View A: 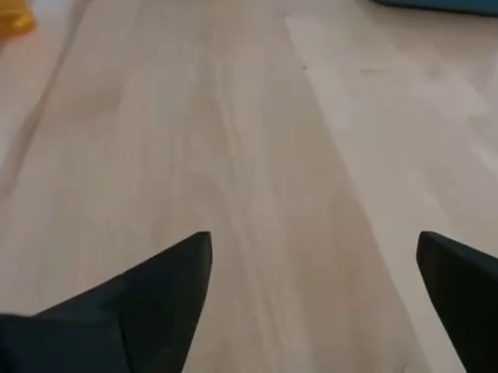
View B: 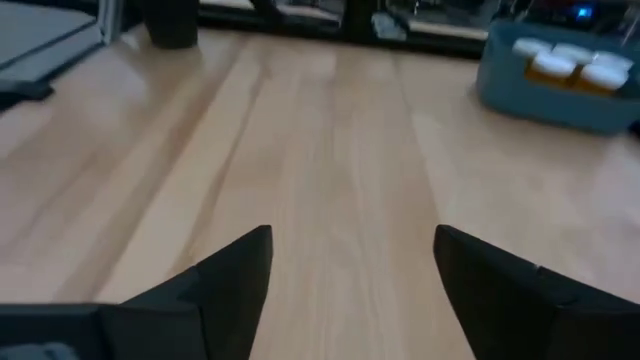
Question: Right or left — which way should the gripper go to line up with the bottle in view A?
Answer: Left

